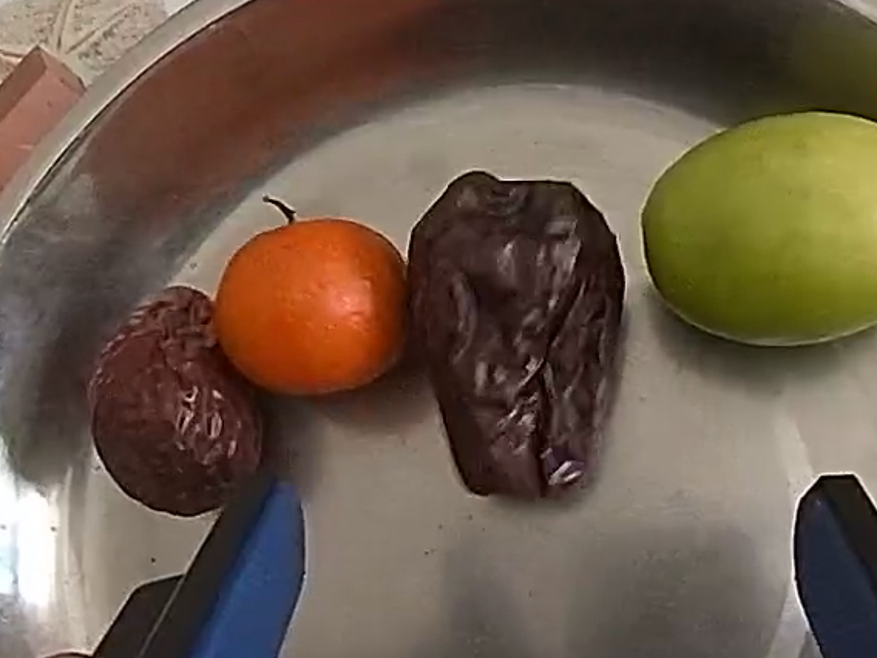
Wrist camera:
[request] Because of the green fruit @ (x=791, y=229), which side of the frame is the safe lane, right or left?
[reply] Left.
[request] Swinging the camera to the right, is the green fruit @ (x=791, y=229) lost from view earlier or later than the middle of the current shot?
[reply] Later.
